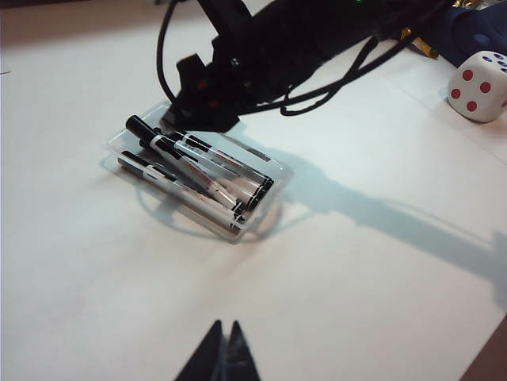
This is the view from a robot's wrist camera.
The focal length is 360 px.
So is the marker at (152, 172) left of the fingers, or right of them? Left, no doubt.
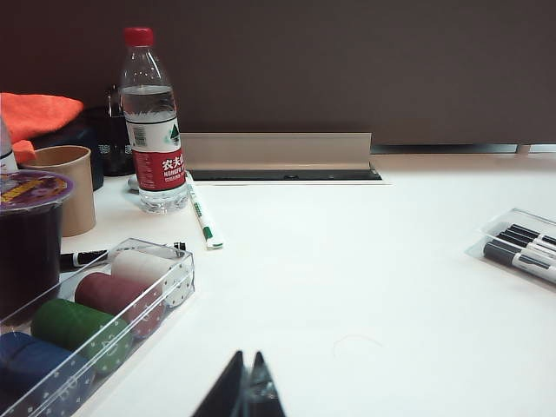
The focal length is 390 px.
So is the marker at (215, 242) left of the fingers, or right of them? Left, no doubt.
